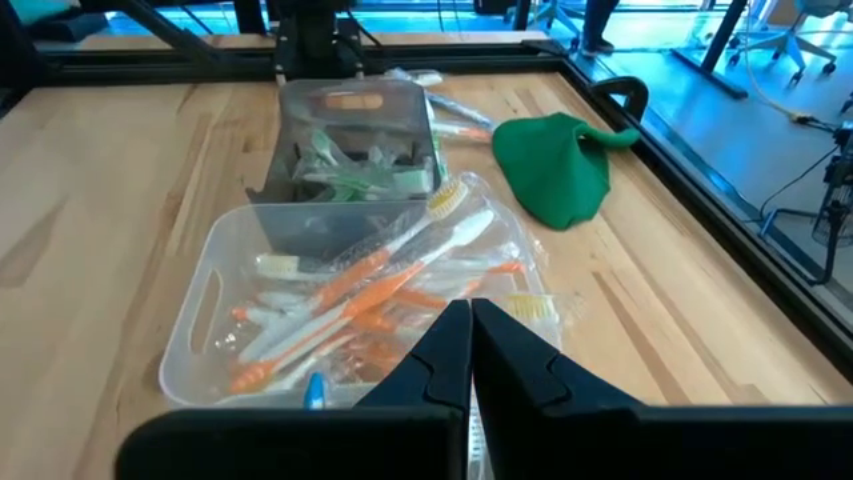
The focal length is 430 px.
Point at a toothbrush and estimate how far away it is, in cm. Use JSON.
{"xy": [377, 292], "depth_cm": 26.6}
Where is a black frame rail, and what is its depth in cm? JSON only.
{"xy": [120, 67], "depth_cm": 56.4}
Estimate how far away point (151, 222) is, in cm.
38.2
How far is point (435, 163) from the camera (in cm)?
33.5
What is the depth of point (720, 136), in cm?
240.9
